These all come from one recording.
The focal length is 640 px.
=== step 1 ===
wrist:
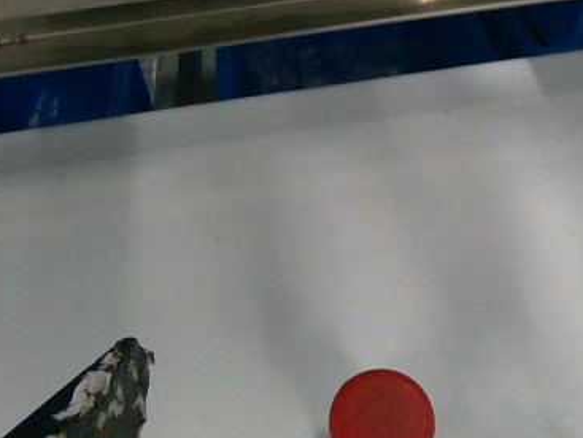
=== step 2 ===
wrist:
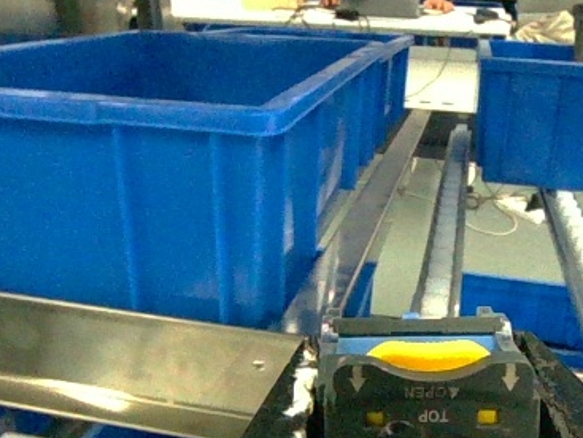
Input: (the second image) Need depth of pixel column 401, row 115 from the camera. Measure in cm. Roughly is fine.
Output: roughly 105 centimetres
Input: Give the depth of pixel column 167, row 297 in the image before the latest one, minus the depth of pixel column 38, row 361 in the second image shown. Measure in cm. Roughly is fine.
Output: -16 centimetres
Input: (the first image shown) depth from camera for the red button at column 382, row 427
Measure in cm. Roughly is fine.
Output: roughly 22 centimetres
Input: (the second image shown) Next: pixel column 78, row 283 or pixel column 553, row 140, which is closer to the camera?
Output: pixel column 78, row 283
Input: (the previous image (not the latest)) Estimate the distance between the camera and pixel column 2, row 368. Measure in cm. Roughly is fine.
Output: roughly 34 centimetres
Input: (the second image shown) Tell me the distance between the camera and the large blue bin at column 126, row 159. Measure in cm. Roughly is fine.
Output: roughly 42 centimetres
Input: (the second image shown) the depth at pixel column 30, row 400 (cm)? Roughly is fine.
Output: roughly 52 centimetres
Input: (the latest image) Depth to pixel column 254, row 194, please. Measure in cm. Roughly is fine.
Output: roughly 41 centimetres
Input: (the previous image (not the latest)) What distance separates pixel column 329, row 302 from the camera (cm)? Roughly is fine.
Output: roughly 34 centimetres
